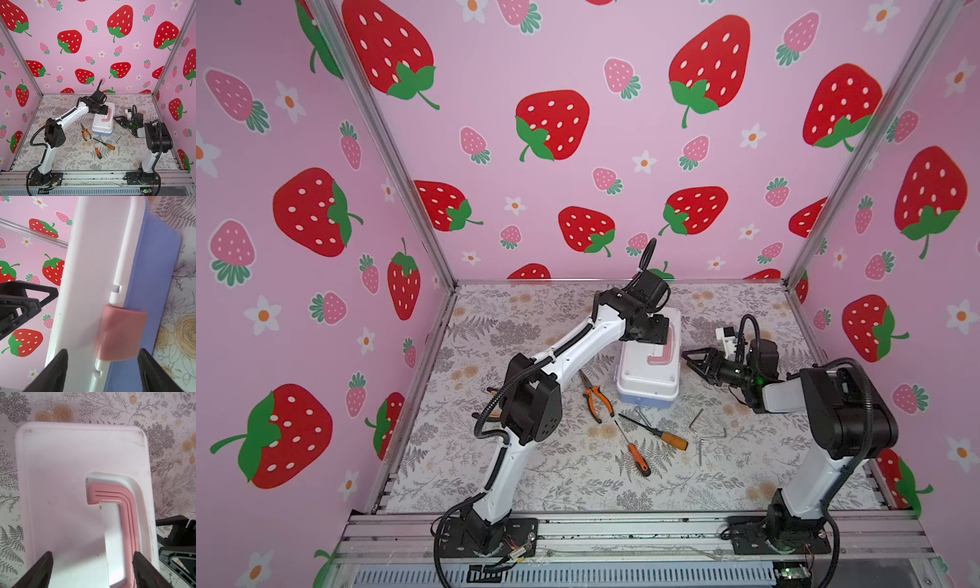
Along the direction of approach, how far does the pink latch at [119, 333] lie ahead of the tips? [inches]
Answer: 0.6
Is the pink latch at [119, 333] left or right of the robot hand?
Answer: right
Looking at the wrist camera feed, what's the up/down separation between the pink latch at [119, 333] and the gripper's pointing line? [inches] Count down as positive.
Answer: -0.4
